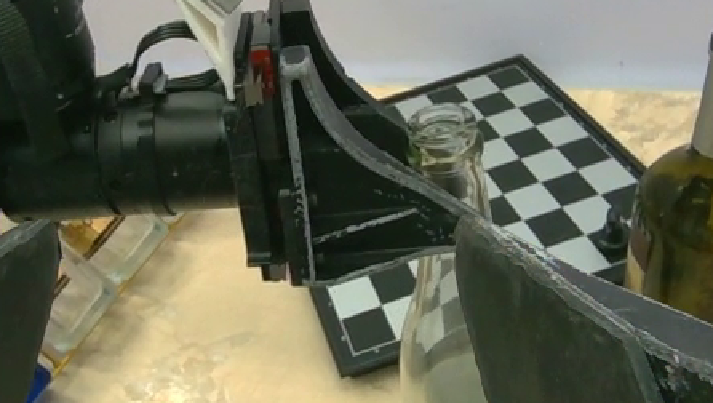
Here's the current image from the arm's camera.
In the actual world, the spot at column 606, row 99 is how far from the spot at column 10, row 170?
63.6 cm
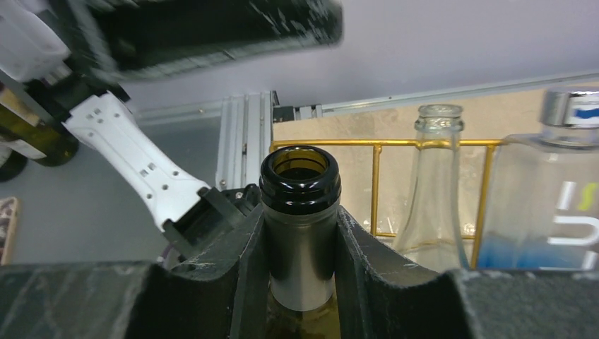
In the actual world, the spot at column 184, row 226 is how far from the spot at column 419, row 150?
22.7 cm
